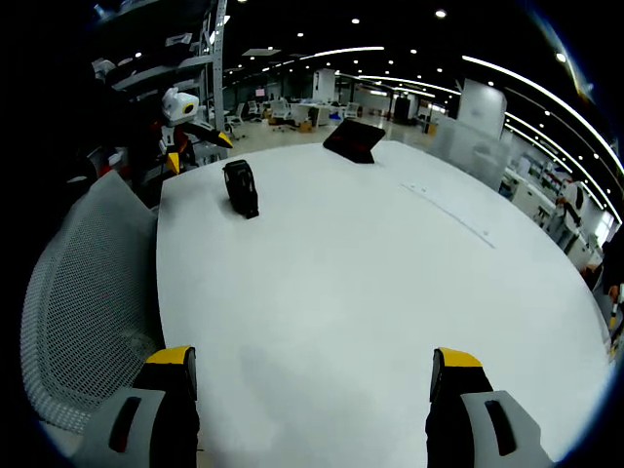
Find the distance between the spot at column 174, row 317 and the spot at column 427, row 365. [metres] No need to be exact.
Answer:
It comes to 0.29 m.
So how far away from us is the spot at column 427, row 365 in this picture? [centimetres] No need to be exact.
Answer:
Somewhere near 17 cm.
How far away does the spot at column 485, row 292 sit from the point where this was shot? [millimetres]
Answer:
237 mm, roughly.
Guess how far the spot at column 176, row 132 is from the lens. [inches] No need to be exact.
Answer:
Looks like 12 in.
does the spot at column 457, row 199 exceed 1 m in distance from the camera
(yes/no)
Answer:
no
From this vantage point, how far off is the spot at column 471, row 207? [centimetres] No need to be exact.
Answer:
It's about 43 cm away.
